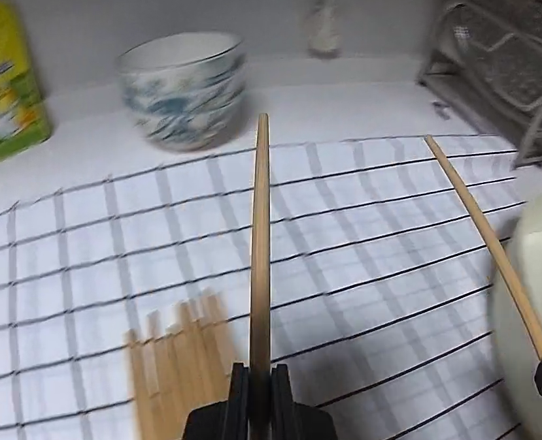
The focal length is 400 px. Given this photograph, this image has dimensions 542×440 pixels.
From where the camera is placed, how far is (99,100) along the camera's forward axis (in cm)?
42.5

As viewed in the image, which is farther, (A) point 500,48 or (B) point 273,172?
(A) point 500,48

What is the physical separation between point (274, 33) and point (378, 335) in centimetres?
37.7

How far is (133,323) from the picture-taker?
258 mm

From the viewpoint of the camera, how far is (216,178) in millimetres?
351

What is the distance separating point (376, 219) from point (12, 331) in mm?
316

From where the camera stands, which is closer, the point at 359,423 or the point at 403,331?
the point at 359,423

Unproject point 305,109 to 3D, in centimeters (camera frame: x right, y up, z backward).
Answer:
(4.3, 13.8, -48.1)

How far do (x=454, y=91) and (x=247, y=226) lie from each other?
1.349 ft

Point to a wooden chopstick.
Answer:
[260, 243]

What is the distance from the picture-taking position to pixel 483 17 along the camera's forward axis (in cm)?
44.0

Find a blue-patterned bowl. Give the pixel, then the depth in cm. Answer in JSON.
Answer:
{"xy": [185, 89], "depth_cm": 32.4}

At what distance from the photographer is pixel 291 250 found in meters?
0.318

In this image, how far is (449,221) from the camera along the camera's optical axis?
366 mm

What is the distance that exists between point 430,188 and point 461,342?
0.176m

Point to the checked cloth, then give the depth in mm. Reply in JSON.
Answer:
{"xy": [31, 295], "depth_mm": 261}

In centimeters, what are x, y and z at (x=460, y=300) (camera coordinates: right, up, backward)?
(15.8, -6.3, -30.1)

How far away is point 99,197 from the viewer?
32.2 centimetres

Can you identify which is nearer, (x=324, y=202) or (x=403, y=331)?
(x=403, y=331)

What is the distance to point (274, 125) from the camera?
0.447 metres
